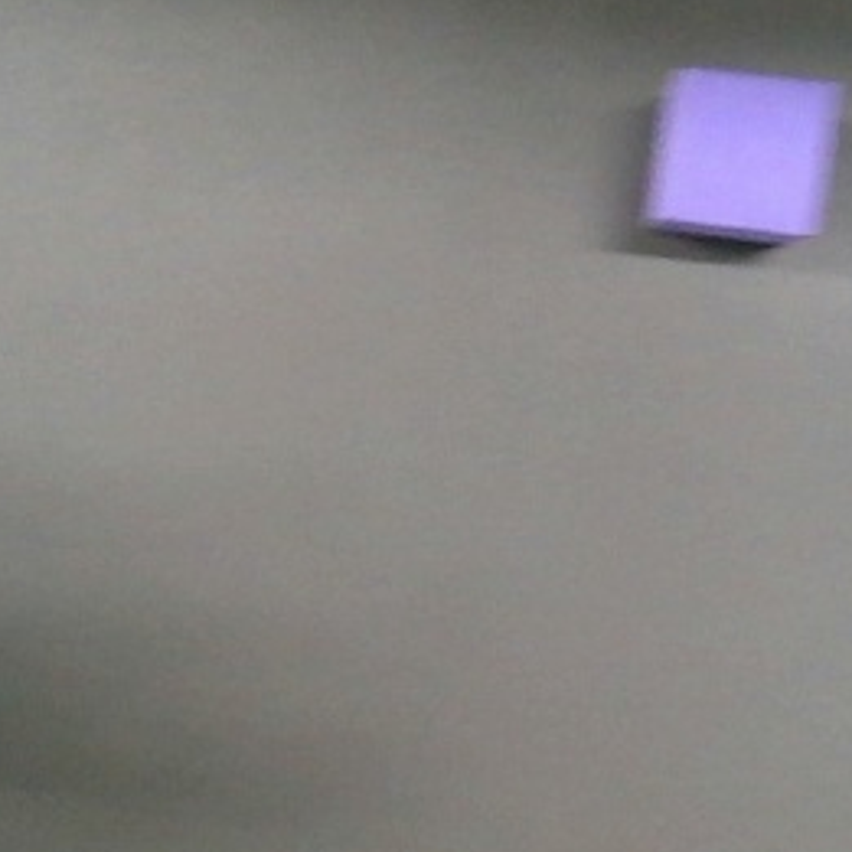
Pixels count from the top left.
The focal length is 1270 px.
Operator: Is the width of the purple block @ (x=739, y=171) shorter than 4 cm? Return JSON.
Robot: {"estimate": false}
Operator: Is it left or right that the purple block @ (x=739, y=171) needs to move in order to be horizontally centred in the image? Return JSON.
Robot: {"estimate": "left"}
